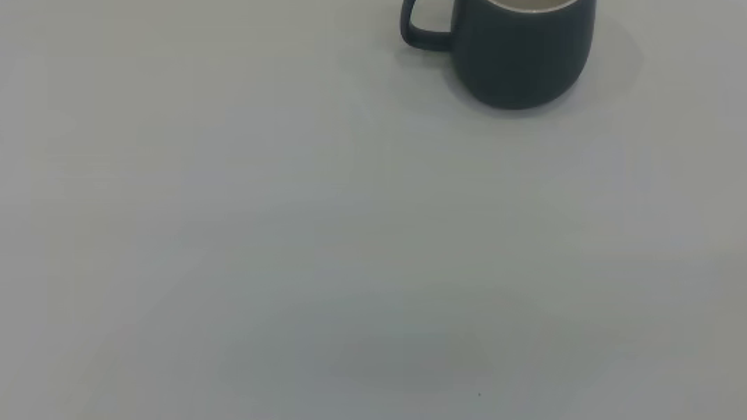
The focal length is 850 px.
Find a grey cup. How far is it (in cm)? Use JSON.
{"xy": [520, 38], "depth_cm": 50.7}
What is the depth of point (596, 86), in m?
0.586
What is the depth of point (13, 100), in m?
0.583
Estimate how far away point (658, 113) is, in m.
0.576
